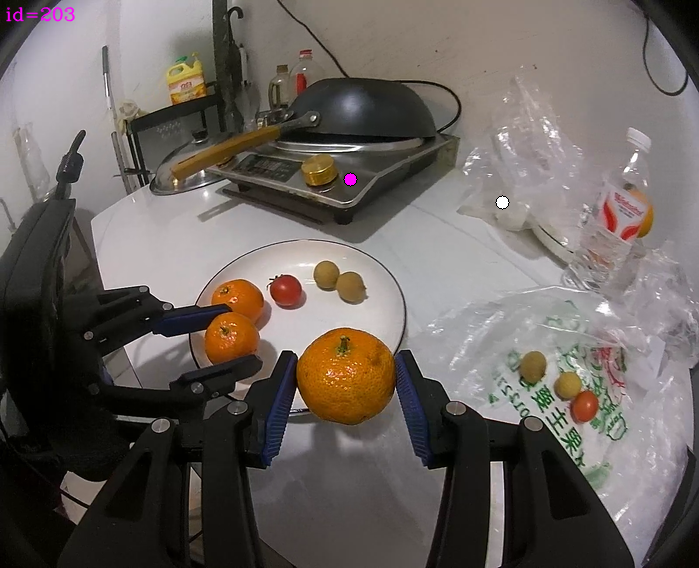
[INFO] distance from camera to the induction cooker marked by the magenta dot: 0.29 m
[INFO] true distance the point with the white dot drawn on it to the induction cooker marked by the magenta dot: 0.22 m
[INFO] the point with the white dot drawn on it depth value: 0.33 m
